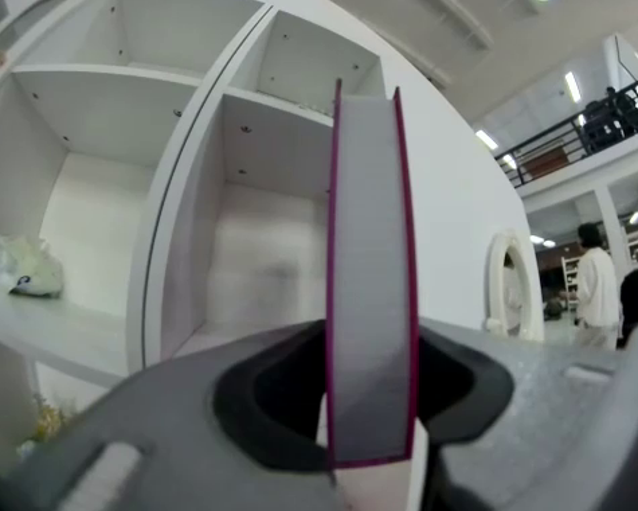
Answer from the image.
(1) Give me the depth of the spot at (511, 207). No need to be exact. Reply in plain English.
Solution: Seen from the camera, the spot at (511, 207) lies at a depth of 110 centimeters.
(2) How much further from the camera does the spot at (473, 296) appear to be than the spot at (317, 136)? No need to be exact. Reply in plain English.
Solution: Along the optical axis, the spot at (473, 296) is offset behind the spot at (317, 136) by 41 centimeters.
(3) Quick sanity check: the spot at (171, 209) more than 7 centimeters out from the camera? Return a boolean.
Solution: True
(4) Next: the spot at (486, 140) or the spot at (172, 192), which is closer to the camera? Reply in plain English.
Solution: Checking the spot at (486, 140) against the spot at (172, 192), the one with less depth is the spot at (172, 192).
